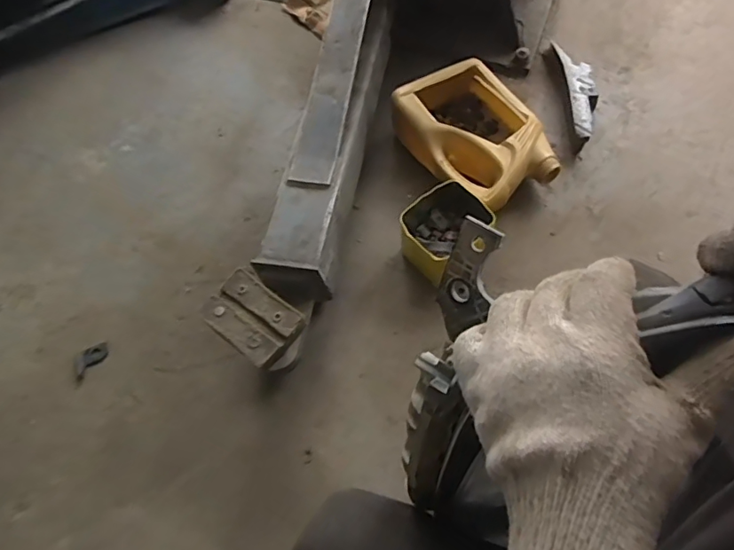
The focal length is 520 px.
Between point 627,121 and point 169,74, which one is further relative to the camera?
point 169,74

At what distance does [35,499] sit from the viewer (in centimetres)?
76.5

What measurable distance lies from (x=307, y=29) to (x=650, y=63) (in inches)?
29.84

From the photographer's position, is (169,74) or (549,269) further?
(169,74)

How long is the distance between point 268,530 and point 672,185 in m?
0.886

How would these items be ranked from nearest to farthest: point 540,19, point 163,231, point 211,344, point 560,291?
1. point 560,291
2. point 211,344
3. point 163,231
4. point 540,19

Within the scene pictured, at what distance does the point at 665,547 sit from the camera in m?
0.382

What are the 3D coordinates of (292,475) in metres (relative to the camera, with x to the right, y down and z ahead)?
(-0.103, 0.282, 0.742)

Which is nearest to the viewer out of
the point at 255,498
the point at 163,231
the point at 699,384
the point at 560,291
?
the point at 699,384

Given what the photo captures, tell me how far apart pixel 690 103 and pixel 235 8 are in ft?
3.427

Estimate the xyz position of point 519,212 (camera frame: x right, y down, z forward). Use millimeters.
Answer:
(273, -111, 904)

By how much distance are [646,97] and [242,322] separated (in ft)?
2.976

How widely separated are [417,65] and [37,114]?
0.816m

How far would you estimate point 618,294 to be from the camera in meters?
0.223

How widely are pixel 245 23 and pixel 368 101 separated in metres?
0.421

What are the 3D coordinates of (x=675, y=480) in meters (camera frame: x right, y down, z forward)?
(0.126, 0.084, 0.201)

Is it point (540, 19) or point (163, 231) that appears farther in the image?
point (540, 19)

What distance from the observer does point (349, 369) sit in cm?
80.5

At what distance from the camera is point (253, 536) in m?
0.708

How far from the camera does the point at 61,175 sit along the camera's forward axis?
1.078 meters

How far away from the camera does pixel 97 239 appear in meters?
0.965

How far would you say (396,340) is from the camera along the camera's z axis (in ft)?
2.682

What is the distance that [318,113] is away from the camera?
88.2cm
